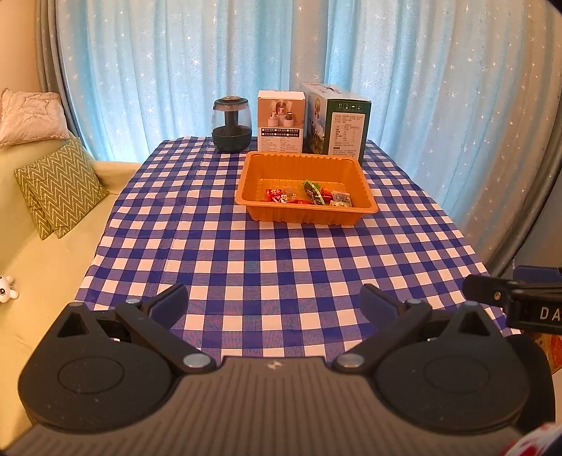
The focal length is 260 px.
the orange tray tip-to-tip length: 27.3 cm
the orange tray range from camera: 63.9 cm
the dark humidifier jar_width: 11.8 cm
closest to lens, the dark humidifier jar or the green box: the green box
